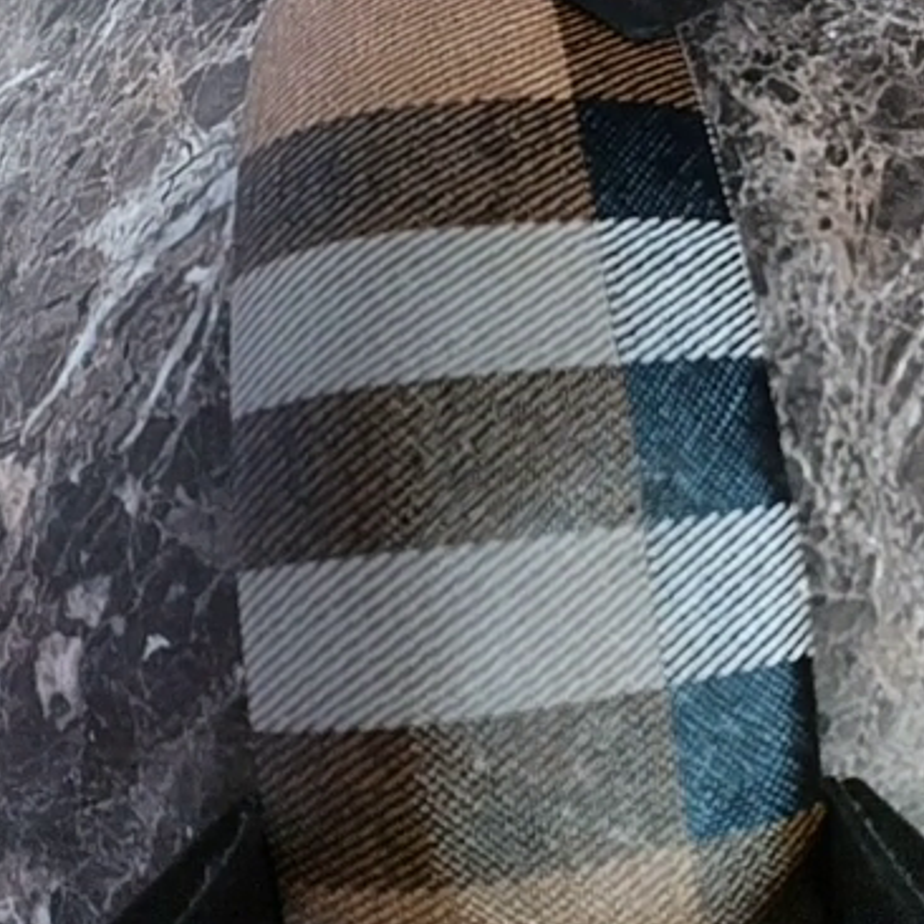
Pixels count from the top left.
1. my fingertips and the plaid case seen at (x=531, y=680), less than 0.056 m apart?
Yep
